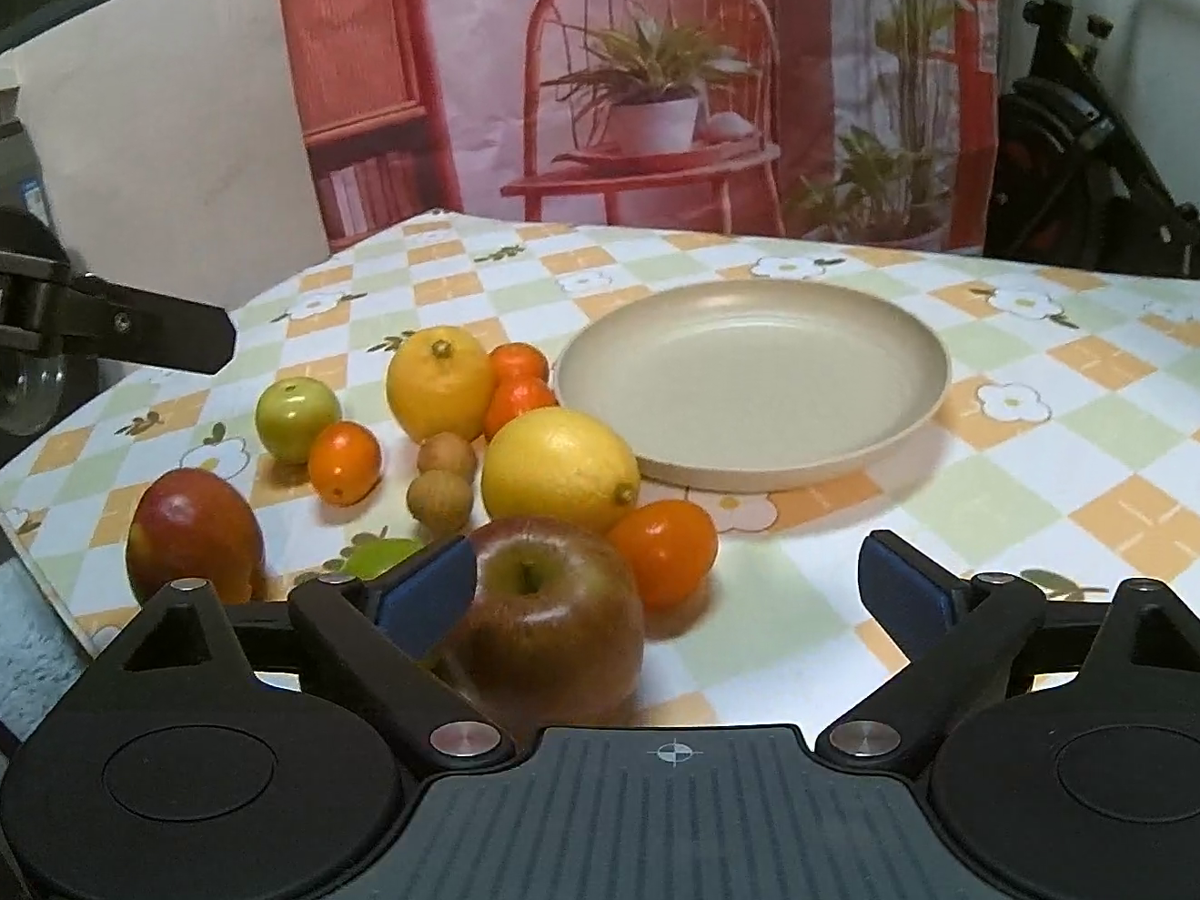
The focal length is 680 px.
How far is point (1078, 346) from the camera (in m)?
0.374
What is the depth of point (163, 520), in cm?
20.1
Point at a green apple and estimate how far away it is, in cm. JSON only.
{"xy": [296, 419], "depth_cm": 30.7}
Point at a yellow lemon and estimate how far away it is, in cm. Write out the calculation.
Pixel: (559, 469)
Edge pixels: (484, 456), (641, 480)
Size in the image = √((641 - 484)² + (480 - 456)²) = 159 px
Actual size ≈ 5.9 cm
Depth = focal length × actual size / size in the image = 680 × 5.9 / 159 = 25.2 cm
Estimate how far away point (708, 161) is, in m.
1.087
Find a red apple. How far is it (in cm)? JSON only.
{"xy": [544, 623], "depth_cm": 16.7}
